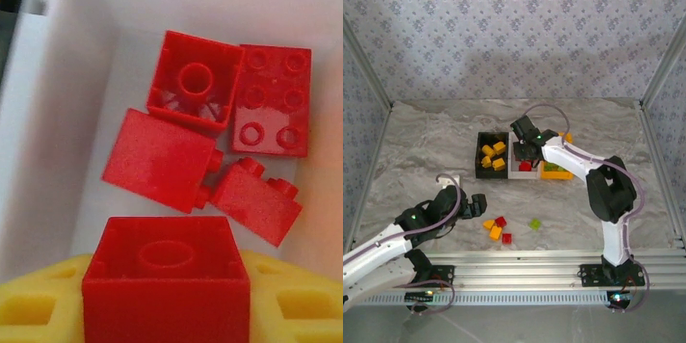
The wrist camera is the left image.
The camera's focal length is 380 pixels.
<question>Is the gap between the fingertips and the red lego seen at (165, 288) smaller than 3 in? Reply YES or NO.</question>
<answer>YES</answer>
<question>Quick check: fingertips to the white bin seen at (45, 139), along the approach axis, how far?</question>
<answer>1.6 in</answer>
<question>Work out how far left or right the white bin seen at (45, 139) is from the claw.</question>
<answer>left 1.5 in</answer>
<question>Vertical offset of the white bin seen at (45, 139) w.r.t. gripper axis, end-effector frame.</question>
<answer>up 0.6 in</answer>
